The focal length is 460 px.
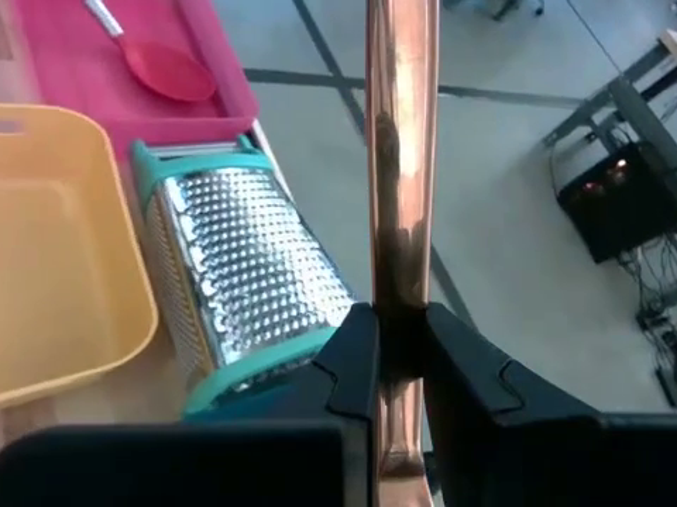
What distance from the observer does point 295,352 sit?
29.7 cm

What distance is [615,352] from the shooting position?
83.14 inches

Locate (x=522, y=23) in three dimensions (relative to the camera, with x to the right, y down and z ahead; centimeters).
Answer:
(149.1, -186.8, 362.1)

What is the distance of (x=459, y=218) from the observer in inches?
80.97

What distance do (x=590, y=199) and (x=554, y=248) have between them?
38.0 cm

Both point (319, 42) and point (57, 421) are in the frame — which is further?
point (319, 42)

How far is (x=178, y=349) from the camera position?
0.340m

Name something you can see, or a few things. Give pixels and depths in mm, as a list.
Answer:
- thin copper-coloured utensil handle (398,168): 96 mm

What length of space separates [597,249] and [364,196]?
4.652ft

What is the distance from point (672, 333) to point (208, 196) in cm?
276.4

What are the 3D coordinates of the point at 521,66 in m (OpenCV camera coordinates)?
(1.292, -1.322, 3.170)

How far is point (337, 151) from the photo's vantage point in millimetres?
1903

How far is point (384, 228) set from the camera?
3.93 inches

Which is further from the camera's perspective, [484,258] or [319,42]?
[319,42]

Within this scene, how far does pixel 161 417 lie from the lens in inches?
14.05

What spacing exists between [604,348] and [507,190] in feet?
2.938

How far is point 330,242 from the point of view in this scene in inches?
64.94

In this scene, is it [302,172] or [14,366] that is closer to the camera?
[14,366]
